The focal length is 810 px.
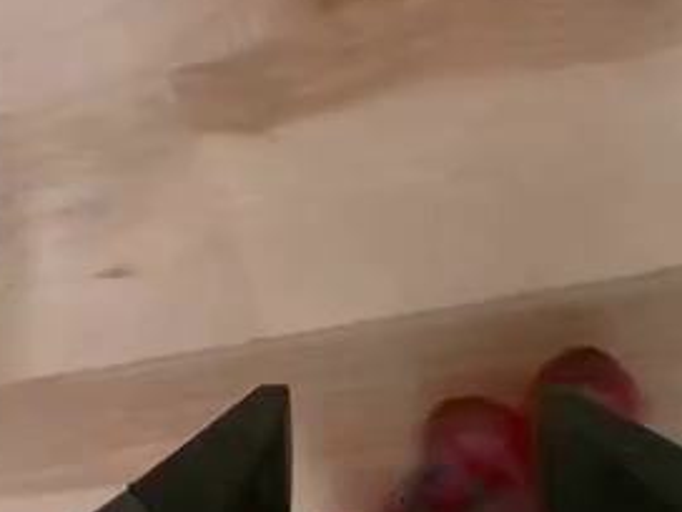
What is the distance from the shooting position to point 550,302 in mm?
132

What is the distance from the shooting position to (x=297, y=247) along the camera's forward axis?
0.132 m

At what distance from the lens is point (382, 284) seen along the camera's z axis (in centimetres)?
13.3

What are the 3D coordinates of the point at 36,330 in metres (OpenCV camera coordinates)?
(-0.054, 0.013, 0.143)

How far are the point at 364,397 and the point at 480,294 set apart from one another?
2.8cm

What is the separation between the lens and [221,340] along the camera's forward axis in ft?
0.460

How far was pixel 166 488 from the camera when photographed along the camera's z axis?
0.073m

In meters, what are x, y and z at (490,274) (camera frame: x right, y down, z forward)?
(0.024, 0.003, 0.131)

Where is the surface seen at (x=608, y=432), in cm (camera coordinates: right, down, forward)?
(2.8, 1.9, 8.6)

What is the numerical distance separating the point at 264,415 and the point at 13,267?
68 mm

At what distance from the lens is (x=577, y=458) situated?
0.280ft

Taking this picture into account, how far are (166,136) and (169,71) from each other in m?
0.010

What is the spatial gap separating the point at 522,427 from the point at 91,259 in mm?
76

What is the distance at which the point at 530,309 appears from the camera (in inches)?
5.22

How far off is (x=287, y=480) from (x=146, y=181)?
0.186 feet

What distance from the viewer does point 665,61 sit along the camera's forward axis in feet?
0.379

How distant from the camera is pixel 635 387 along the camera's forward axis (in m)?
0.134
